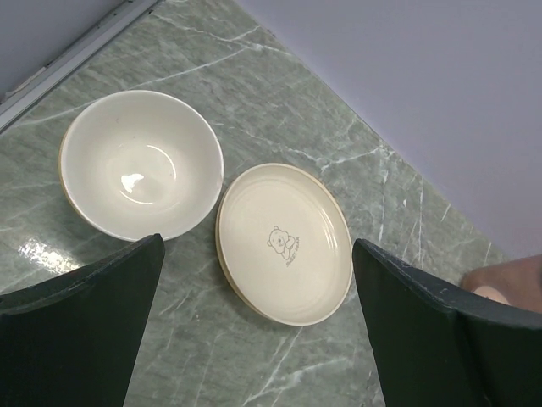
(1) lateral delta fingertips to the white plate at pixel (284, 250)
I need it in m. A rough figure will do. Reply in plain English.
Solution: Looks like 0.02 m to the right.
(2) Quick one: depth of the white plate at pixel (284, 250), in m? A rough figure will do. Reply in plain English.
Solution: The white plate at pixel (284, 250) sits about 0.41 m away.
